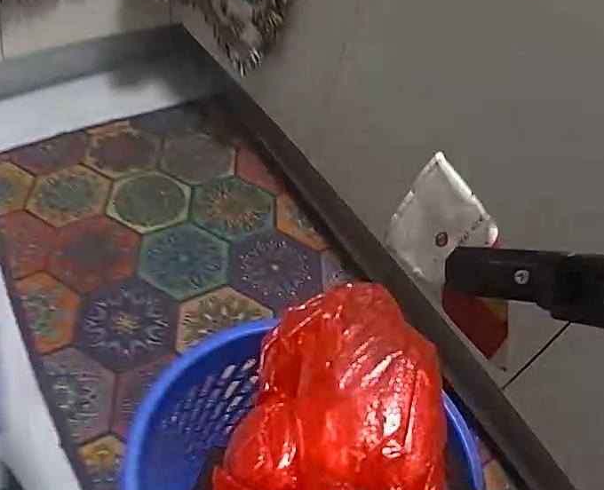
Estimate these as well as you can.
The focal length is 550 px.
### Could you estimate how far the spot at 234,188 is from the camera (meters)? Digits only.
0.884

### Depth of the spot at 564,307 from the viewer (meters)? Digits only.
0.130

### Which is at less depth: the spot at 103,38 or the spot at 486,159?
spot at 486,159

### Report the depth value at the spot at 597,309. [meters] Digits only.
0.122

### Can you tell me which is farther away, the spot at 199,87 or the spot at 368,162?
spot at 199,87

